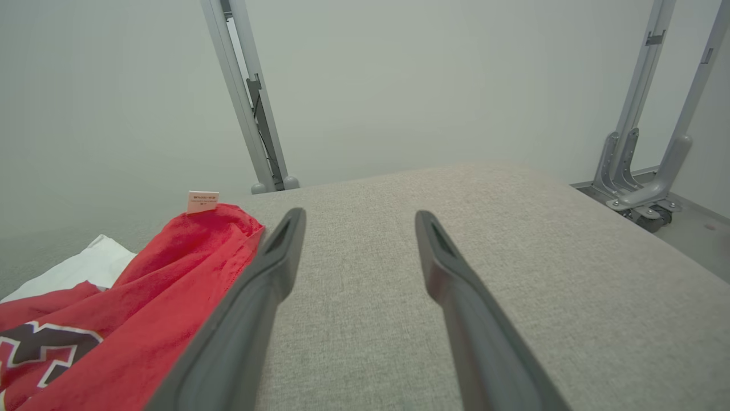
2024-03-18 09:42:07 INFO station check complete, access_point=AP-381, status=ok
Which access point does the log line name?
Access point AP-381
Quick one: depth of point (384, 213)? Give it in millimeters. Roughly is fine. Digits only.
317
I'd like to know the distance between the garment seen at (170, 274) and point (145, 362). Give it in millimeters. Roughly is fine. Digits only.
66
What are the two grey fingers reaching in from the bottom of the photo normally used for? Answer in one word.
Gripping
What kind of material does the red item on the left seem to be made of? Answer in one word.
Fabric
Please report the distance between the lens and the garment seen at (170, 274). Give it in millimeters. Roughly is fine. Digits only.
215
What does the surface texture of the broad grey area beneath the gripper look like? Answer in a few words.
Finely speckled, woven-looking
